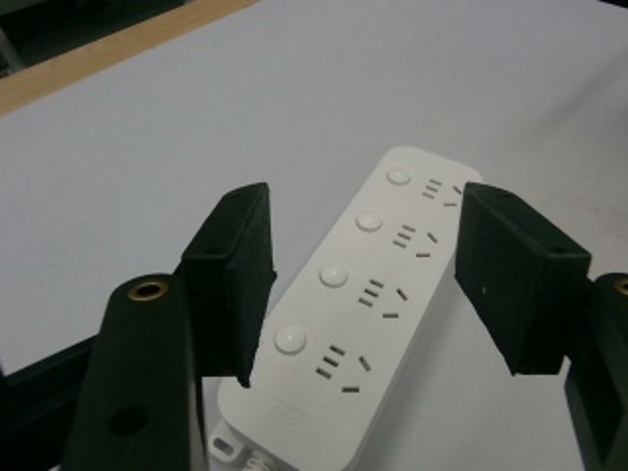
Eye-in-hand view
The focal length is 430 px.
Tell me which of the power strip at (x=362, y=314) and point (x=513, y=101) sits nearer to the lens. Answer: The power strip at (x=362, y=314)
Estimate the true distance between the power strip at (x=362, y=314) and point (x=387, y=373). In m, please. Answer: 0.033 metres
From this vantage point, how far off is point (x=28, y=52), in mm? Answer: 1453 millimetres
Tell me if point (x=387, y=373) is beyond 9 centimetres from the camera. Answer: Yes
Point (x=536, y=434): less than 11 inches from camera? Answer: Yes
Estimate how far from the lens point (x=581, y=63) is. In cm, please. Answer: 40.0 centimetres
